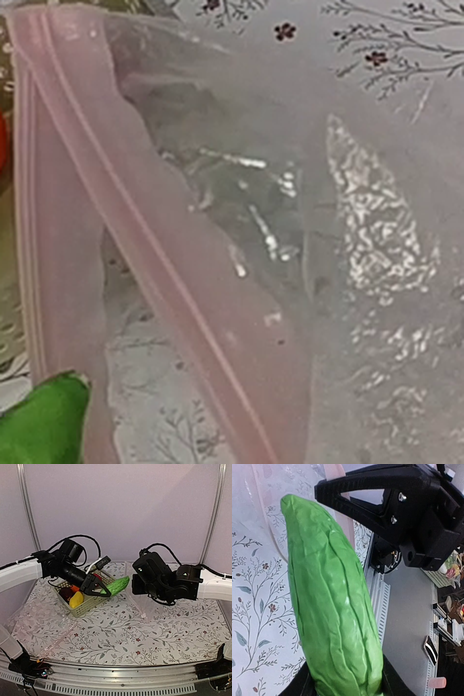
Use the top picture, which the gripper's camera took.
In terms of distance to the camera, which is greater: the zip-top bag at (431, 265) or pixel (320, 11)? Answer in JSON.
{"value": "pixel (320, 11)"}
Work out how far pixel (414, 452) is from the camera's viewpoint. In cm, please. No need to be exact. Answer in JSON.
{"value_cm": 31}
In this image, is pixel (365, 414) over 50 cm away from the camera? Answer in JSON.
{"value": false}
